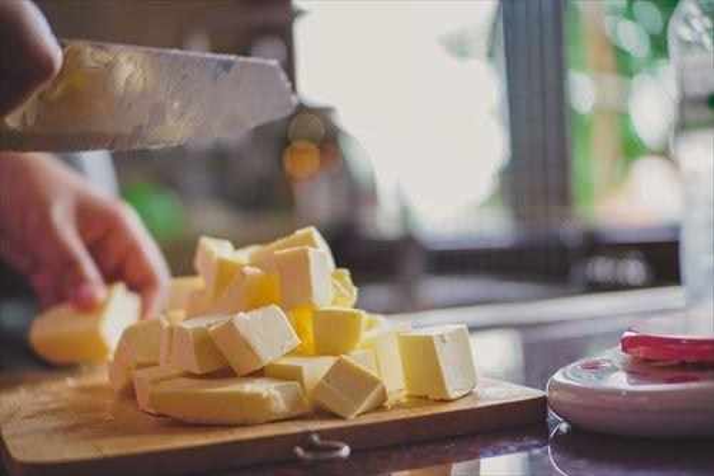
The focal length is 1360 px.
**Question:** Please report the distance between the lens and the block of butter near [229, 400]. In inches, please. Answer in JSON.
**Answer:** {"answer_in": 21.3}

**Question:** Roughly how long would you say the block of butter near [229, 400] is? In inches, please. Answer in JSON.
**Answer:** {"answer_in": 2.5}

